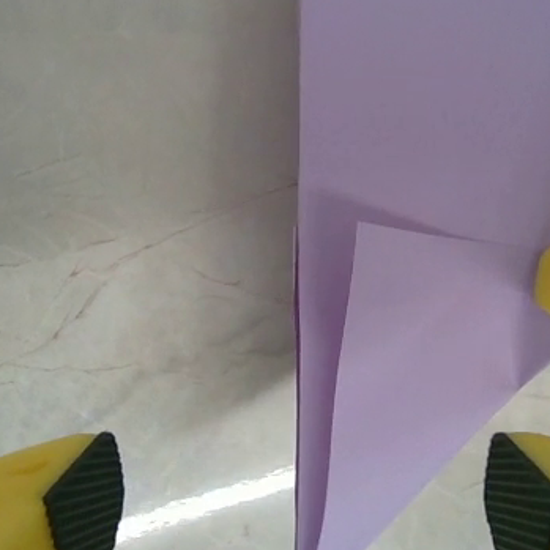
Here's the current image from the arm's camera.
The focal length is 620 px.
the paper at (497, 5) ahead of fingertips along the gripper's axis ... 112 mm.
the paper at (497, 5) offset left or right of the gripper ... Right by 55 mm.
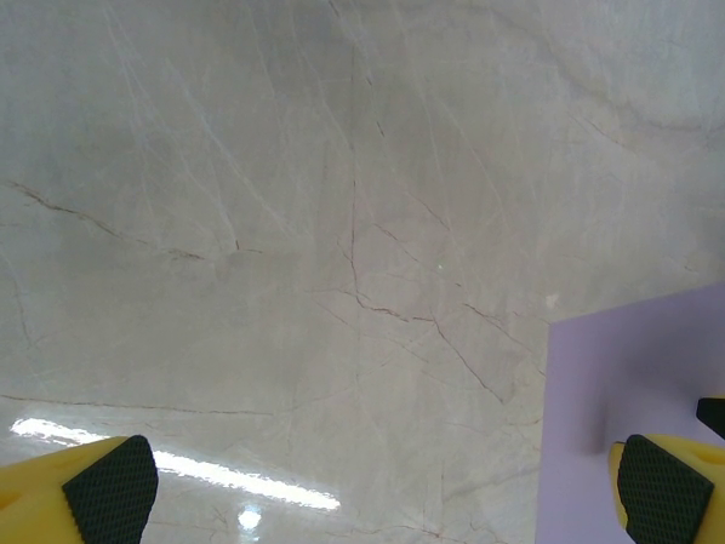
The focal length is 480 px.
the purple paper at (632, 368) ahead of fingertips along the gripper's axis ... 146 mm.
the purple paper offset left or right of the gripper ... Right by 139 mm.
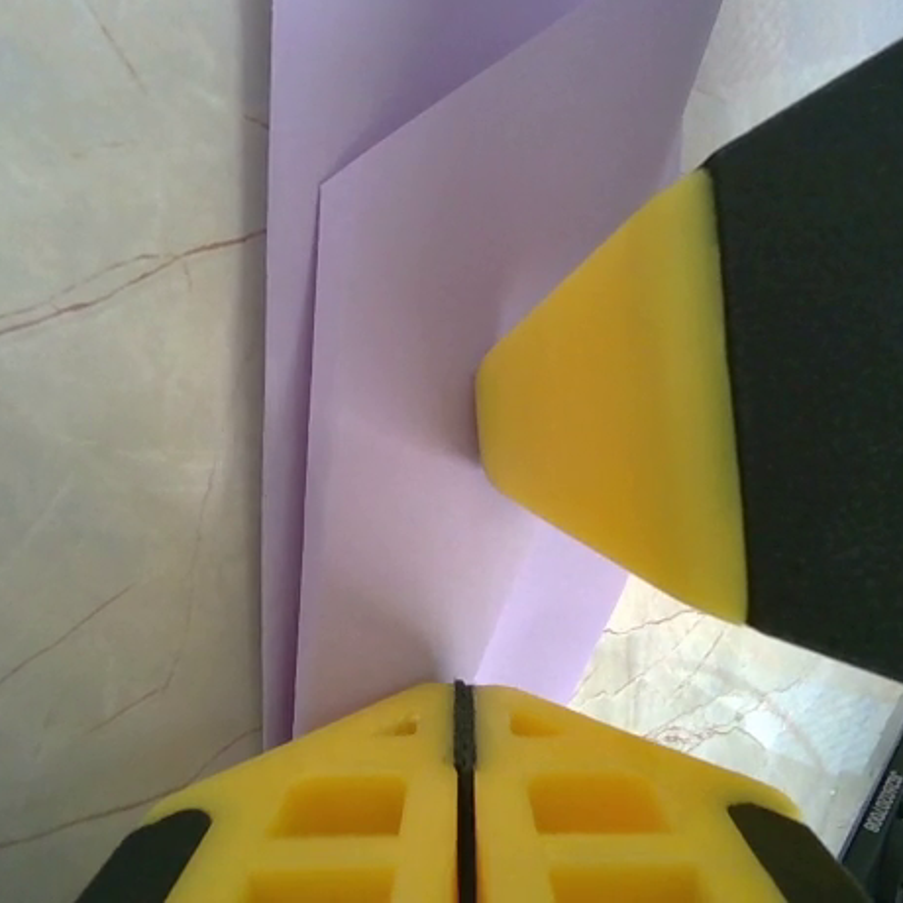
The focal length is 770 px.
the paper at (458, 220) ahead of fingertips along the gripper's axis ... 33 mm.
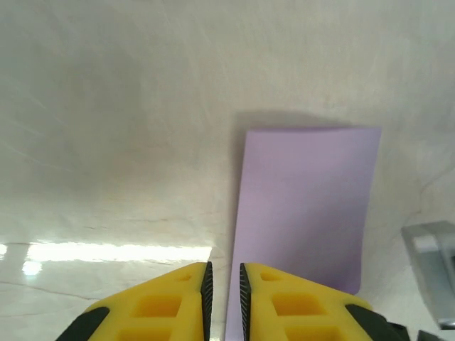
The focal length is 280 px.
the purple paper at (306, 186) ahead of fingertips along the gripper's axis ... 69 mm.
